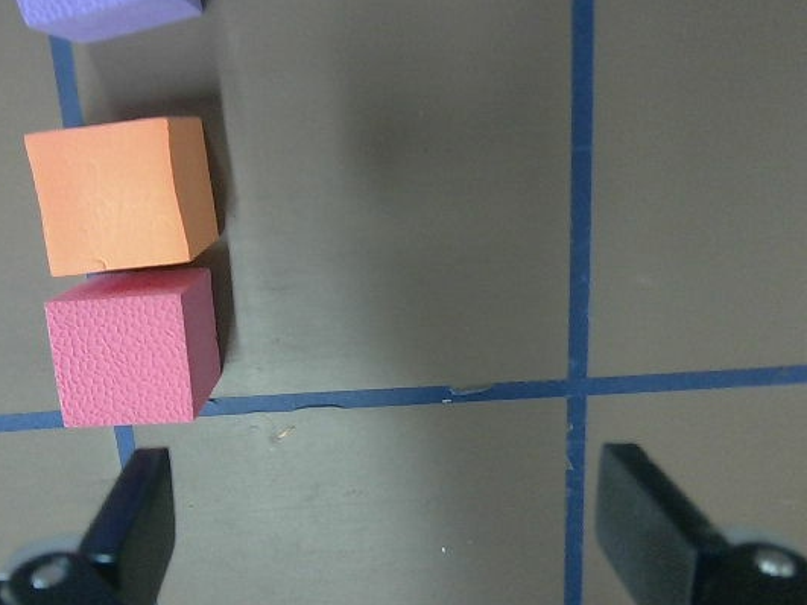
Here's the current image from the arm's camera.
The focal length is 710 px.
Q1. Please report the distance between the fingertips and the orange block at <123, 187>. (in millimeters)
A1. Roughly 185 millimeters

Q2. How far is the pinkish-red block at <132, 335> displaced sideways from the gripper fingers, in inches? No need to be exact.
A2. 4 inches to the left

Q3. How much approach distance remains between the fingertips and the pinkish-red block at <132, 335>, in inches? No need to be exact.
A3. Roughly 6 inches

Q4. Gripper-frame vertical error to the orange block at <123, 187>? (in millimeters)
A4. 51 millimeters up

